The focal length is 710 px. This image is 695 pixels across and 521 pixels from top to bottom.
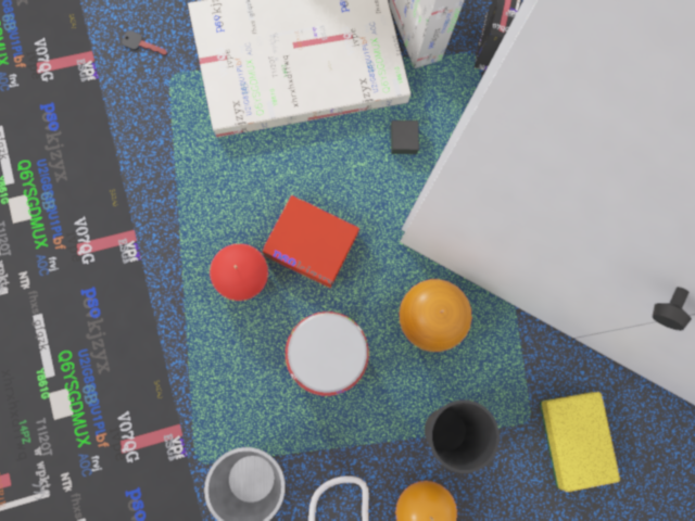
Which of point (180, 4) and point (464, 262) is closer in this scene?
point (464, 262)

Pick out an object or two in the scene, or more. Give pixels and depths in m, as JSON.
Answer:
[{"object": "cup", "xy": [244, 486], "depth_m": 0.768}, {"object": "sponge", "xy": [579, 442], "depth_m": 0.766}, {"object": "jar", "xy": [327, 353], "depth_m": 0.673}]

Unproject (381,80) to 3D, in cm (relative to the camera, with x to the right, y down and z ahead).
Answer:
(4.0, -21.2, 83.6)

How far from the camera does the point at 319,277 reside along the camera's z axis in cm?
78.7

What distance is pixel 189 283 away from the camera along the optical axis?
2.651ft

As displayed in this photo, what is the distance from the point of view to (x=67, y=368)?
1.407m

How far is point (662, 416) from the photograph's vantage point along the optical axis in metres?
0.805

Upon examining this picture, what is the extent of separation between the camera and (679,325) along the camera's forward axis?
19.87 inches

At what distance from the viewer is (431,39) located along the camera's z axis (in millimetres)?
802

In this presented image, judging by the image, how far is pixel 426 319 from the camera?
29.19 inches

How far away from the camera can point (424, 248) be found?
0.793m

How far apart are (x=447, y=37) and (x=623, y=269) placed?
389 millimetres

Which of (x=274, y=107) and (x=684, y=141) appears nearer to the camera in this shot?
(x=684, y=141)

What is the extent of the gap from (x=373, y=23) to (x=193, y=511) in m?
0.978

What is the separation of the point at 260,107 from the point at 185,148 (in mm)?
100

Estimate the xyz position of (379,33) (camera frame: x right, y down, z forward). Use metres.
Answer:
(0.038, -0.271, 0.846)

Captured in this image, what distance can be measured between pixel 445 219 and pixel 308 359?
7.24 inches
